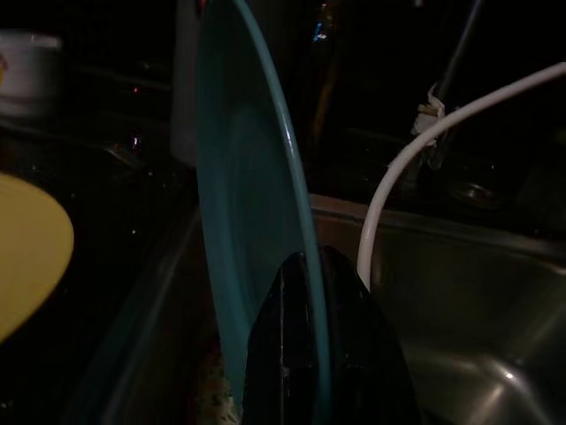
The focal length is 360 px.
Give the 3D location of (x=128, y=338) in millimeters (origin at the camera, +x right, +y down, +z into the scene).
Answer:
(-86, 74, 198)

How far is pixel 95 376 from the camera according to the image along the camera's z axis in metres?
0.165

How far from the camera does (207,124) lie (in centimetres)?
19.6

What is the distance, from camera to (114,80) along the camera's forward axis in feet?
1.539

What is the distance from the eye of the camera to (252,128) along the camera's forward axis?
156 mm

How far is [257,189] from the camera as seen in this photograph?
0.164 meters

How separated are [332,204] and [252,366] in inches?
14.48

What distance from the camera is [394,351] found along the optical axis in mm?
69

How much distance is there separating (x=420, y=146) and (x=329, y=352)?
275mm

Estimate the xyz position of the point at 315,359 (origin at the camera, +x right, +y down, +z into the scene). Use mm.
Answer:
(6, 28, 66)

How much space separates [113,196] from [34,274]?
118 mm

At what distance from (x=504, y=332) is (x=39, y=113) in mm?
648

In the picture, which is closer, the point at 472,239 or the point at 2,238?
the point at 2,238

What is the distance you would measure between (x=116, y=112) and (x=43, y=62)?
0.097 metres

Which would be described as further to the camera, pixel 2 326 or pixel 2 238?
pixel 2 238

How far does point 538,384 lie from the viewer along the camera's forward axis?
453 millimetres

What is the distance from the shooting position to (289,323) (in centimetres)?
7.1

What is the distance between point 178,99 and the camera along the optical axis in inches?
14.51

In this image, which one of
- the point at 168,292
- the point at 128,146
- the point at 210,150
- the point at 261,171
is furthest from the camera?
the point at 128,146

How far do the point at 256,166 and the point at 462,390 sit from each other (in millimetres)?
478

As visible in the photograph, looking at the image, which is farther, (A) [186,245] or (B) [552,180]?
(B) [552,180]

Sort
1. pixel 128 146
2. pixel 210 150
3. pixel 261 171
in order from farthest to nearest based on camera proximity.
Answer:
pixel 128 146
pixel 210 150
pixel 261 171

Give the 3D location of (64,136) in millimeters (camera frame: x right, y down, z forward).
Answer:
(-230, -73, 373)
